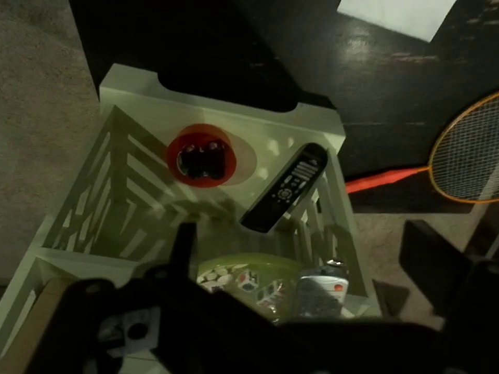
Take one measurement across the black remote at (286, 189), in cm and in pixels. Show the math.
True size ≈ 5.6 cm
Opposite edges: (275, 179), (297, 198)
Size in pixels = sqrt((297 - 275)^2 + (198 - 179)^2) = 29 px
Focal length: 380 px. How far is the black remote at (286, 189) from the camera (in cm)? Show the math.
Distance = focal length * true size / size in pixels = 380 * 5.6 / 29 = 73.4 cm
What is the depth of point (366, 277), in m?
0.471
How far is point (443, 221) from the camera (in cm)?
145.5
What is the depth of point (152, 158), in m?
0.703
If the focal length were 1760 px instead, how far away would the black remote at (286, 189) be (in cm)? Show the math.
Distance = focal length * true size / size in pixels = 1760 * 5.6 / 29 = 339.9 cm
